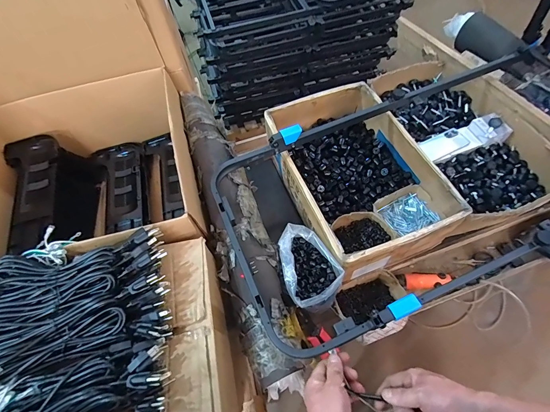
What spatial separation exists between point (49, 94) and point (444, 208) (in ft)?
3.839

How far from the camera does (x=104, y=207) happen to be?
950 mm

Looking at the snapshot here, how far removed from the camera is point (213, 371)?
518 mm

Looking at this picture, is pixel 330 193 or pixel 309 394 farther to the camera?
pixel 330 193

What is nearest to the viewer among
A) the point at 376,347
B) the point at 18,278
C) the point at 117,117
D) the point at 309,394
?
the point at 309,394

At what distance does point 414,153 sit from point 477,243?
1.096ft

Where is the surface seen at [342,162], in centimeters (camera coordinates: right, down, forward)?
(21.3, -13.7, 95.9)

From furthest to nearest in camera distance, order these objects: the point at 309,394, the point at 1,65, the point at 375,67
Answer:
1. the point at 375,67
2. the point at 1,65
3. the point at 309,394

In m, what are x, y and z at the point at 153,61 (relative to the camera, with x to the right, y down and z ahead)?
(-0.354, -0.419, 0.883)

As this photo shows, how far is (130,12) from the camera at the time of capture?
763 mm

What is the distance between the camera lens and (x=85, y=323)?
554 millimetres

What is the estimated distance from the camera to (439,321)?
132.7cm

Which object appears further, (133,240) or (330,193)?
(330,193)

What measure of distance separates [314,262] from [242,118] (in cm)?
143.3

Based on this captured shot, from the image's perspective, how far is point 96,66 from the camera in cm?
87.7

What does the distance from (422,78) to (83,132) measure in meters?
1.188

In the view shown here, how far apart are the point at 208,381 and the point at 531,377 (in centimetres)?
142.1

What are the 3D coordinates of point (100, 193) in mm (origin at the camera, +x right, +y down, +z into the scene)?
(-577, -43, 1003)

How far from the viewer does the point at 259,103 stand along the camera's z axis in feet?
6.225

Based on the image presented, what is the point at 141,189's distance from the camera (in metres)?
0.966

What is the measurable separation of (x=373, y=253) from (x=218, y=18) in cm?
181.1

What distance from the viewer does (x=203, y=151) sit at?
838 mm

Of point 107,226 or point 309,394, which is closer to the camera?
point 309,394
